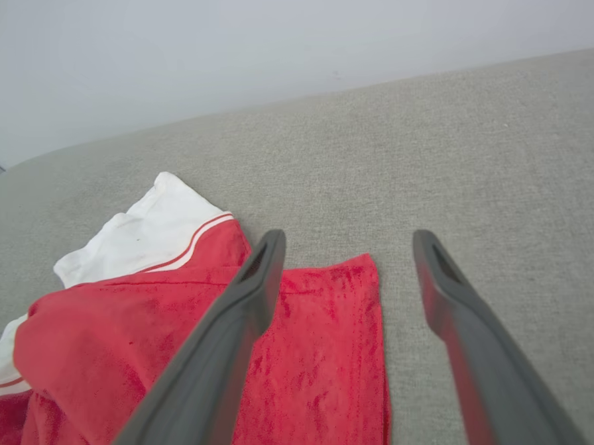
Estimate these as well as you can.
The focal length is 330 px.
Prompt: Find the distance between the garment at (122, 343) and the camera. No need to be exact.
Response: The camera is 19 cm from the garment at (122, 343).

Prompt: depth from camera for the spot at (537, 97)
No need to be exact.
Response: I'd estimate 25 cm.

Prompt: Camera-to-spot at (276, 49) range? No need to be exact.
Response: Approximately 52 cm.

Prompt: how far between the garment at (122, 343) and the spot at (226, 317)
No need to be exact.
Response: roughly 14 cm

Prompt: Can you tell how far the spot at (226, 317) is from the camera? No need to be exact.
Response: I'd estimate 8 cm.

